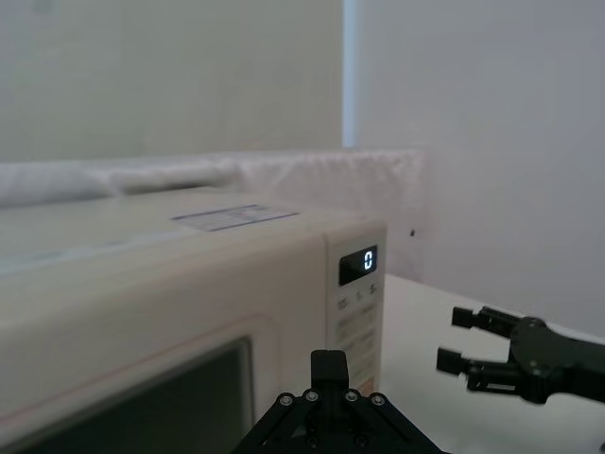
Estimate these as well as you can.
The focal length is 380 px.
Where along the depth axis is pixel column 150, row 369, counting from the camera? Roughly 188 mm
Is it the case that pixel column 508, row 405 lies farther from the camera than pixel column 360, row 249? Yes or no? Yes
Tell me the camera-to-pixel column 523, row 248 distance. Roughly 838 mm
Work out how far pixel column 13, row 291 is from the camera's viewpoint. Roughly 164 mm
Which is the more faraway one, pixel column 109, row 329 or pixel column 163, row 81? Pixel column 163, row 81
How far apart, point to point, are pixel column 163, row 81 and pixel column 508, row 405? Roughly 657 mm
